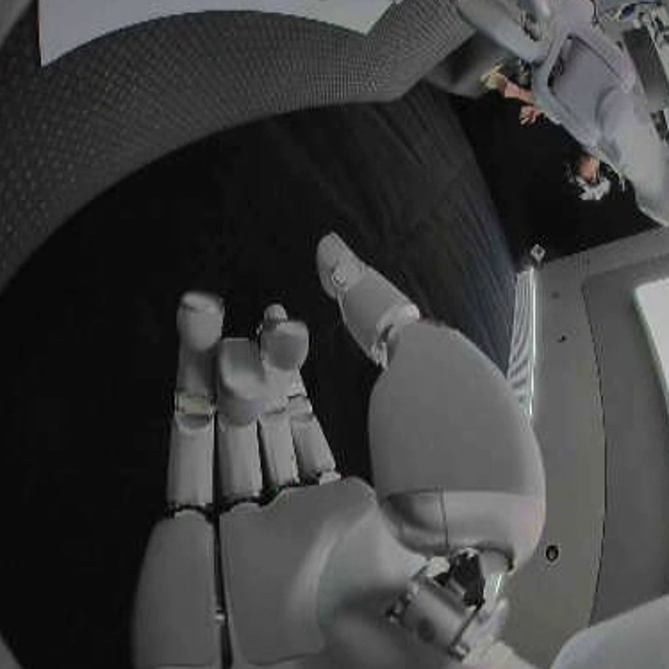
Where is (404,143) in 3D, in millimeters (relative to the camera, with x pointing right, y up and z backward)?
(423, 947, -1273)

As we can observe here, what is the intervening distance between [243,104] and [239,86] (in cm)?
3.5

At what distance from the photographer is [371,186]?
103.9 centimetres

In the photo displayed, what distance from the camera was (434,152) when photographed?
5.062ft

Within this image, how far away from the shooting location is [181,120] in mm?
196

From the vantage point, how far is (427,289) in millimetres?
1267

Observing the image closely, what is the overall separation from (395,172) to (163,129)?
1.234 metres

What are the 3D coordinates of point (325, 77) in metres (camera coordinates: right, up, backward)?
(-0.017, 0.347, -0.318)

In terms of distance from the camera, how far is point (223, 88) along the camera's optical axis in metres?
0.205

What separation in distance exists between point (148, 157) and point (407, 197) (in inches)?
50.42

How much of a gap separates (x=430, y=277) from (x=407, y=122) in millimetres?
887

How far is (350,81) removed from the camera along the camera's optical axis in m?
0.374

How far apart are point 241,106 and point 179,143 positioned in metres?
0.093

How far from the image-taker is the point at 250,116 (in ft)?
0.955

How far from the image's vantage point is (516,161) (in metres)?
2.181

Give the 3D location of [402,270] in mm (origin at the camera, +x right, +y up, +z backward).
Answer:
(330, 253, -1129)

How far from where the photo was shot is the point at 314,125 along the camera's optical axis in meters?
0.851
